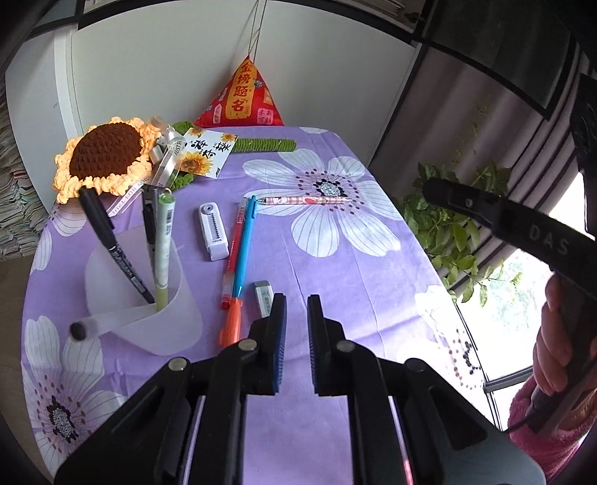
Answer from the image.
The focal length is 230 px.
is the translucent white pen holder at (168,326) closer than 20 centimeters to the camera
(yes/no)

yes

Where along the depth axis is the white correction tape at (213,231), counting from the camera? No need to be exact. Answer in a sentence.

The white correction tape at (213,231) sits about 24 centimeters away.

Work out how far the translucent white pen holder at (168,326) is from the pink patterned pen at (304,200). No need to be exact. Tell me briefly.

Straight line: 24 centimeters.

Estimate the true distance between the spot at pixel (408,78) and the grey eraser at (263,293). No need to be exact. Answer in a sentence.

That's roughly 89 centimeters.

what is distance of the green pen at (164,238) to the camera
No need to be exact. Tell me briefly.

Approximately 12 centimeters.

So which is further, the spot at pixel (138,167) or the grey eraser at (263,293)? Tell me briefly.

Probably the spot at pixel (138,167).

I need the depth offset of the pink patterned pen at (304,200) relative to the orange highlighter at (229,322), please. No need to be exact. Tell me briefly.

Estimated 12 centimeters.

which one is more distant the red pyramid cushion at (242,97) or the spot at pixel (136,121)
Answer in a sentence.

The red pyramid cushion at (242,97) sits farther back.

